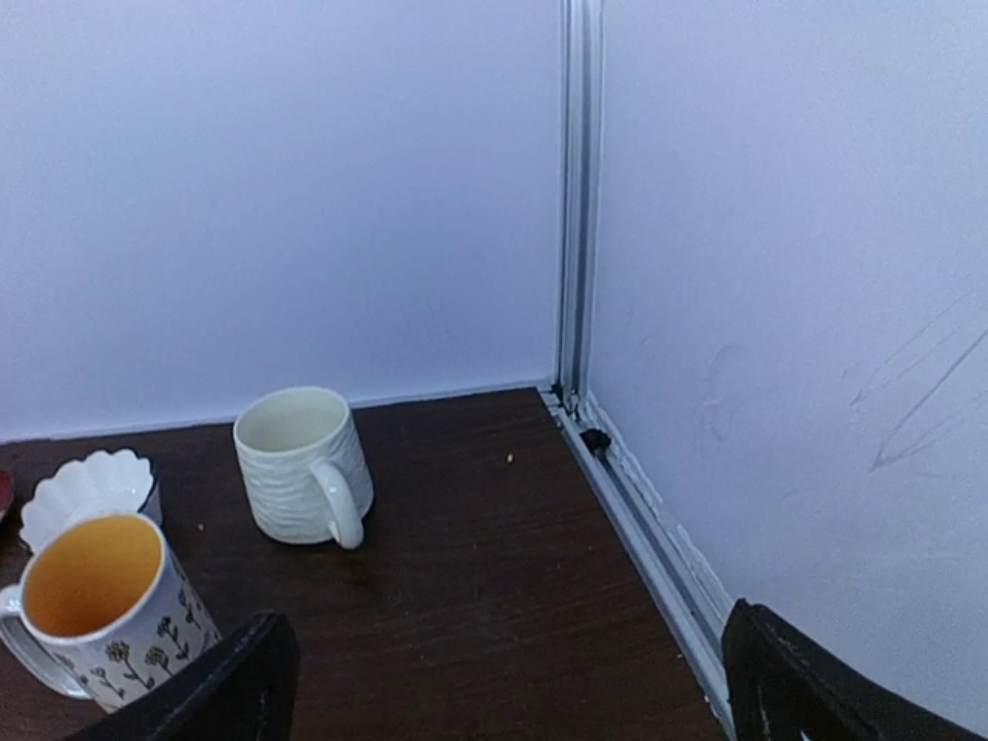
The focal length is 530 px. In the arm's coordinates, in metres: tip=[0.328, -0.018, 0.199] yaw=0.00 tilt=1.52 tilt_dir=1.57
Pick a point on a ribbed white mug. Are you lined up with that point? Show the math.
Ribbed white mug: at (300, 454)
Going straight down, the gripper lands: below the picture
Error right in the picture ≈ -0.137 m
Error up in the picture ≈ 0.210 m
Picture right, in the arm's axes = (cos(yaw), sin(yaw)) = (cos(0.00), sin(0.00)) = (1.000, 0.000)
Picture up, in the arm's axes = (-sin(yaw), cos(yaw)) = (0.000, 1.000)
Move = error right × picture right + error up × picture up = -0.137 × (1.000, 0.000) + 0.210 × (0.000, 1.000) = (-0.137, 0.210) m
Target = tip + move = (0.328, -0.018) + (-0.137, 0.210) = (0.191, 0.192) m
Distance to move = √((-0.137)² + 0.210²) = 0.251 m
Lined up (within 0.02 m)? 0.251 ≥ 0.02, so no
